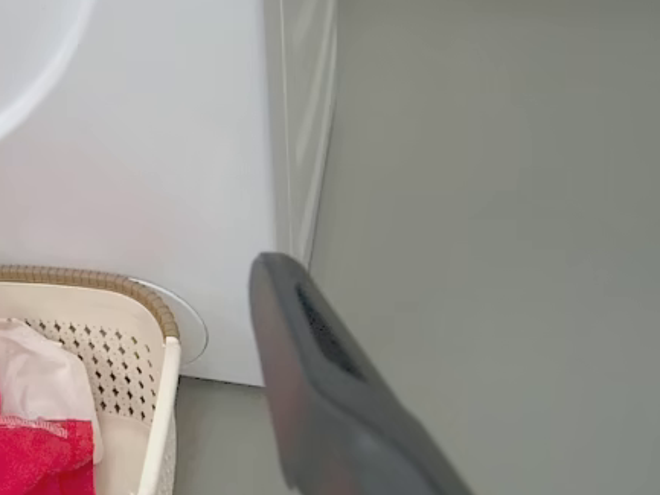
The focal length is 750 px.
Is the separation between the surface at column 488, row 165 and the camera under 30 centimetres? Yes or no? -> no
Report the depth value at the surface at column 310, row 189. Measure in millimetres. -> 589
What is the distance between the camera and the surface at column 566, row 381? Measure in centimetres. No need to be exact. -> 58
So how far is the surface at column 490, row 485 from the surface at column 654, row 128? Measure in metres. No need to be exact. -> 0.38
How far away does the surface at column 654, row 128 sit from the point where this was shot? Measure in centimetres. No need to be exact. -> 76
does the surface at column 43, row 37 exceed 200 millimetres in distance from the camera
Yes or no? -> yes
